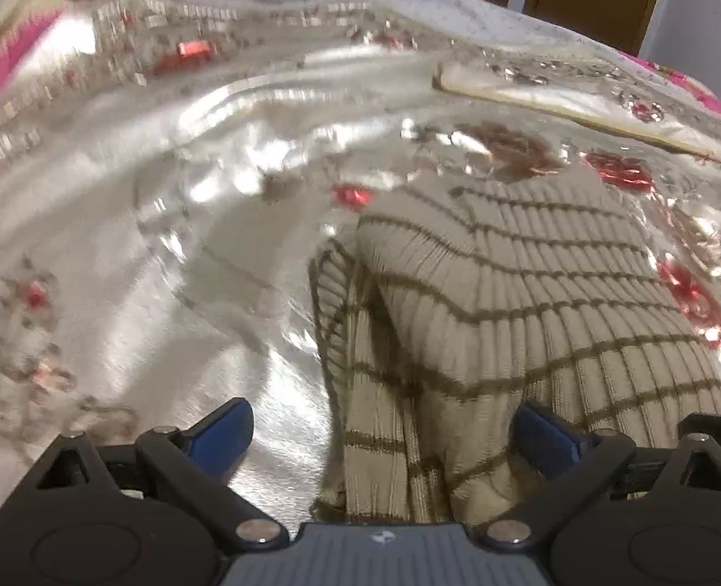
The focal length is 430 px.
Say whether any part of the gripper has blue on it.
Yes, the gripper has blue pads on its fingers.
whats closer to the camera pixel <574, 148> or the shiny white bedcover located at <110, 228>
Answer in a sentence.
The shiny white bedcover located at <110, 228> is nearer the lens.
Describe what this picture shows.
A beige ribbed knit item with dark stripes lies on a shiny, patterned cover, with a black gripper with blue pads in the foreground.
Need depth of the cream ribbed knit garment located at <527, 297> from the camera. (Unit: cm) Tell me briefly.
16.4 cm.
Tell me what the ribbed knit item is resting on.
It is resting on a shiny, silvery cover with a red pattern.
